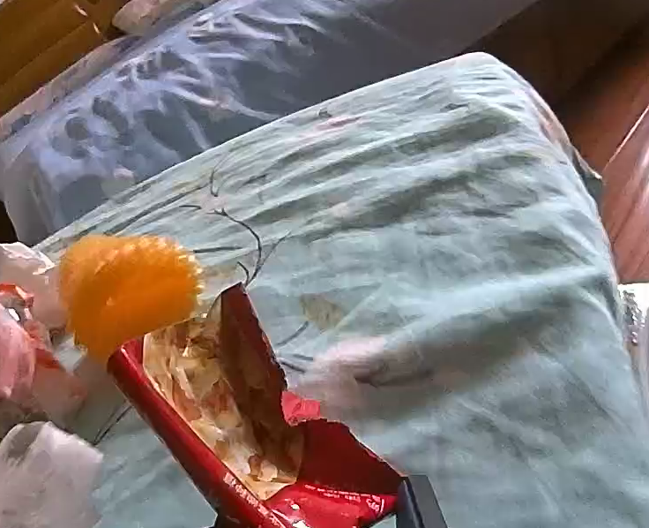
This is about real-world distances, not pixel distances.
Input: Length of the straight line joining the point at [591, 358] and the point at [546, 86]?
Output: approximately 108.5 centimetres
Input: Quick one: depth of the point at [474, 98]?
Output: approximately 28.2 centimetres
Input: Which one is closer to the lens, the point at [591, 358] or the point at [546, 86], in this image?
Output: the point at [591, 358]
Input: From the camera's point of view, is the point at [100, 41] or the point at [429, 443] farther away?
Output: the point at [100, 41]
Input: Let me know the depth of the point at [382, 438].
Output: approximately 15.6 centimetres
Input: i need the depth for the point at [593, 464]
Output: approximately 11.9 centimetres
